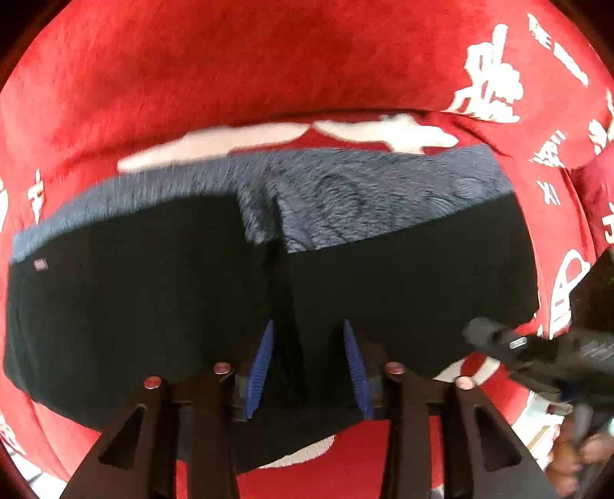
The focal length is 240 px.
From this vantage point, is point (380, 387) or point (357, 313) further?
point (357, 313)

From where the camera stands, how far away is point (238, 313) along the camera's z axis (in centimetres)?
13.4

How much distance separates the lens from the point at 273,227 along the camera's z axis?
0.14 metres

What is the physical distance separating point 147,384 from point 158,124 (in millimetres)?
205

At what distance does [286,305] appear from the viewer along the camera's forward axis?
0.442 feet

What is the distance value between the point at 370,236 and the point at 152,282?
0.15 m

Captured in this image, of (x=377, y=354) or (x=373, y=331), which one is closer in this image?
(x=377, y=354)

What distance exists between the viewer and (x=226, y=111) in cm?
16.6

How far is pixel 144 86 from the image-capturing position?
0.387 feet

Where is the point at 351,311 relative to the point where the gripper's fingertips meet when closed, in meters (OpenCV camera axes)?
(0.026, -0.005, 0.005)

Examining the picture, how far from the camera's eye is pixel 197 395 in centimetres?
6.6

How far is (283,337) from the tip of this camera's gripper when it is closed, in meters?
0.02

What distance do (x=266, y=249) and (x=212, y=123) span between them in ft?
0.43

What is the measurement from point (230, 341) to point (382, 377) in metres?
0.09

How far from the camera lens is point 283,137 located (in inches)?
7.12

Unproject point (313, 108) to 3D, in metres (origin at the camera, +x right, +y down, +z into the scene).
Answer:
(0.005, -0.132, 0.177)

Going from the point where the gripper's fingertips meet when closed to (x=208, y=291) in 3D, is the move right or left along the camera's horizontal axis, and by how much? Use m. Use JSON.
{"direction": "left", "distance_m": 0.060}

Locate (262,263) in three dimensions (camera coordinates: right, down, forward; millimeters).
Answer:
(-27, 2, 140)

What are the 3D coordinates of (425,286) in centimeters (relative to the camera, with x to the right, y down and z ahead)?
(7.8, 1.8, 14.4)

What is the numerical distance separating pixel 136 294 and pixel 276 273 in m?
0.10

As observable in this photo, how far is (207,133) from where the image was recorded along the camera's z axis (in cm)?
17.4

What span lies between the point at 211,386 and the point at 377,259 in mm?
116

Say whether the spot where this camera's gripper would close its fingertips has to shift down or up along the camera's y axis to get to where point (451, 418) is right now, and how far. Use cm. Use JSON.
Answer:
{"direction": "down", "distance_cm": 2.1}

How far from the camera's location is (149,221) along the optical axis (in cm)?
14.1

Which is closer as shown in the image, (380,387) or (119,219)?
(380,387)
